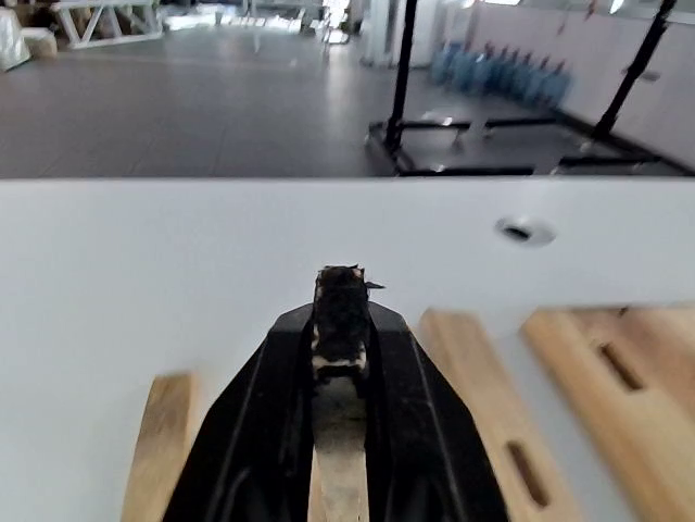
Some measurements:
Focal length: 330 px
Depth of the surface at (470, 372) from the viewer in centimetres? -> 20.0 cm
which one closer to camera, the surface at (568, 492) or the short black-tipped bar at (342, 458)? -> the short black-tipped bar at (342, 458)
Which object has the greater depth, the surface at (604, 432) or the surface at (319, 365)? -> the surface at (604, 432)
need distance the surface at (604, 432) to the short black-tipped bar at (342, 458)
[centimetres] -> 18.5 cm
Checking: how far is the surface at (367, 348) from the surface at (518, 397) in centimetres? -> 16.1 cm
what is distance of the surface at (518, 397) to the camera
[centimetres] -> 18.8 cm
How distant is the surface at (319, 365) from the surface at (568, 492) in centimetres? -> 15.9 cm
